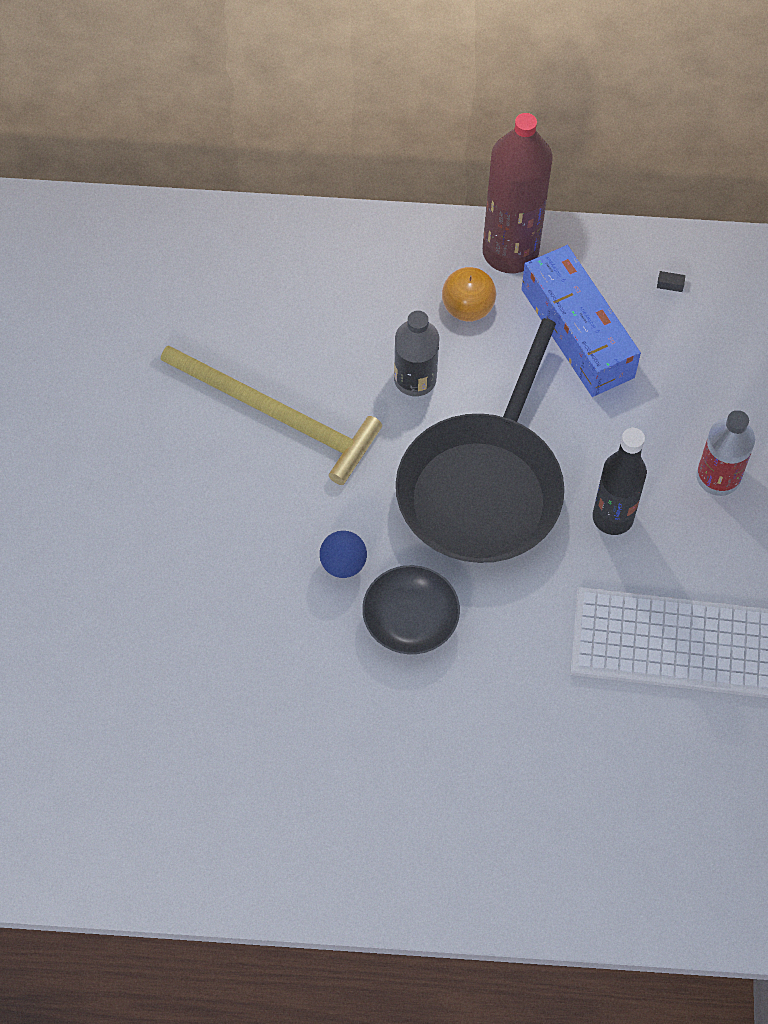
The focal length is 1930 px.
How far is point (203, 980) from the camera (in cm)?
326.9
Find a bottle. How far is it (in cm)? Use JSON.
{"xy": [621, 485], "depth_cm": 262.9}
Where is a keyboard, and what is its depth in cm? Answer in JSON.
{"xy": [670, 642], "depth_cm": 266.3}
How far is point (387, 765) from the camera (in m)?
2.595
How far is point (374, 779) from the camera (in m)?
2.586
